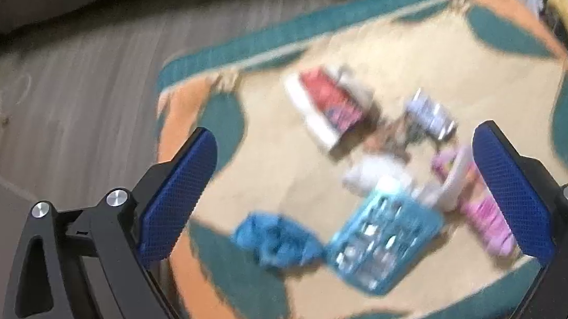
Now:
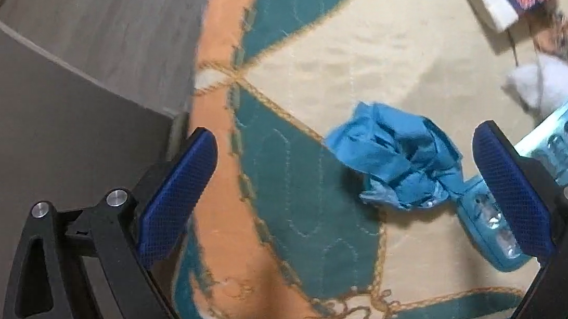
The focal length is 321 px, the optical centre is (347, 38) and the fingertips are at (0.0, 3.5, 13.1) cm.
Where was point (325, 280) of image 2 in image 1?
[262, 316]
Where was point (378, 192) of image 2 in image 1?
[264, 261]
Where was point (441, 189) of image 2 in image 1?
[307, 253]
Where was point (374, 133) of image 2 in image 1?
[252, 228]
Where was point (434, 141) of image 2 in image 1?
[286, 227]
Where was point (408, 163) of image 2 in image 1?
[277, 242]
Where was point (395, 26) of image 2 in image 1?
[267, 162]
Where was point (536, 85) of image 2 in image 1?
[362, 178]
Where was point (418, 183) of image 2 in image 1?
[289, 251]
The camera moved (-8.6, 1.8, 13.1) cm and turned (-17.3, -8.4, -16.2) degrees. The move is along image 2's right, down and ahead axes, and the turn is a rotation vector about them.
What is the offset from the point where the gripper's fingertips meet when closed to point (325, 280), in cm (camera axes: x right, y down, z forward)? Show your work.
Match in image 1: (262, 316)
Lens distortion: too large to triangulate
Depth by eye ≈ 14.0 cm
Right of the camera ≈ -1.2 cm
Down from the camera ≈ 13.3 cm
From the fingertips = (right, down, depth) - fingertips = (-1.2, 13.3, 14.0) - (0.0, 3.5, 13.1) = (-1.2, 9.8, 0.9) cm
Between the fingers? no
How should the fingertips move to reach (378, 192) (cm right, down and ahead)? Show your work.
Match in image 1: (264, 261)
Lens distortion: too large to triangulate
Depth by eye ≈ 13.9 cm
Right of the camera ≈ 1.5 cm
Down from the camera ≈ 7.3 cm
From the fingertips = (right, down, depth) - fingertips = (1.5, 7.3, 13.9) - (0.0, 3.5, 13.1) = (1.5, 3.8, 0.8) cm
Between the fingers? no
